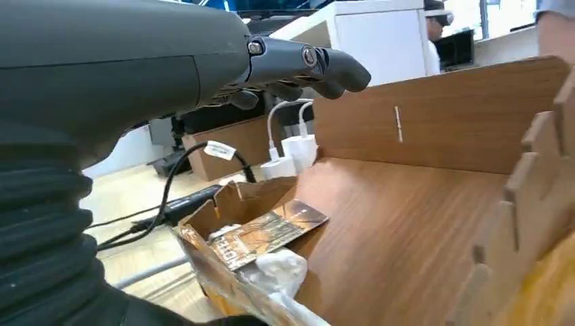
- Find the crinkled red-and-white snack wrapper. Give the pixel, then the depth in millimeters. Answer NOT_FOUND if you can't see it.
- NOT_FOUND
- At which pixel can you see the crumpled white wrapper, and how far away, in millimeters? Answer NOT_FOUND if you can't see it.
- 279,266, 175 mm
- What's the depth of the spot at 132,290 in this frame (millimeters)? Tell me briefly.
- Roughly 274 mm.
- Depth reading at the spot at 498,87 (millimeters)? Tell me briefly.
- The spot at 498,87 sits about 154 mm away.
